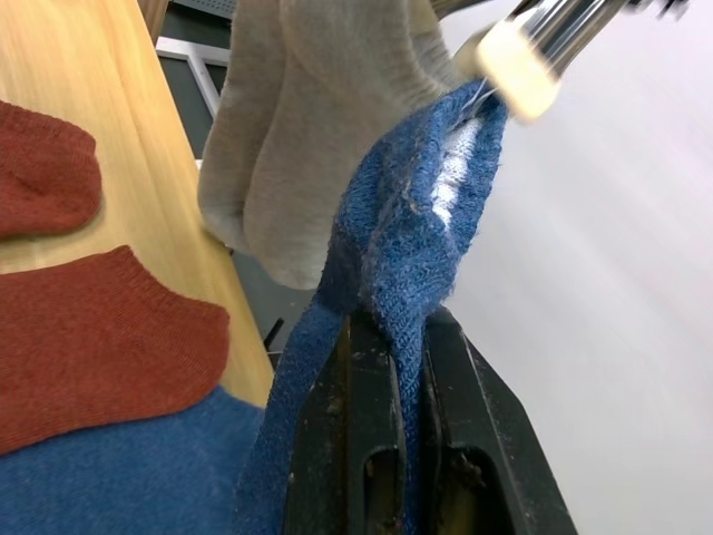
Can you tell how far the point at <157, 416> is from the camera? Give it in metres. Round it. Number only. 0.20
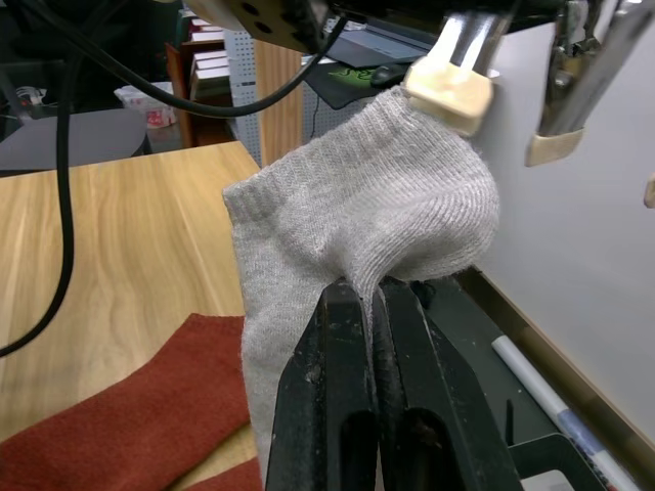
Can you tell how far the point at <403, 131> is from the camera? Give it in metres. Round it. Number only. 0.10
